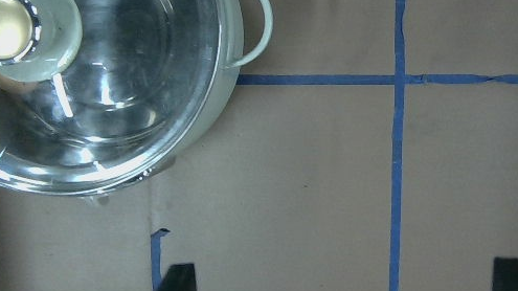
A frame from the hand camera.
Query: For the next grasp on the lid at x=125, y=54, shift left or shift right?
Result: Left
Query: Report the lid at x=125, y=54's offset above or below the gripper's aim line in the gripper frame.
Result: Up by 0.064 m
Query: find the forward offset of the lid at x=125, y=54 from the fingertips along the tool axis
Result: 0.282 m
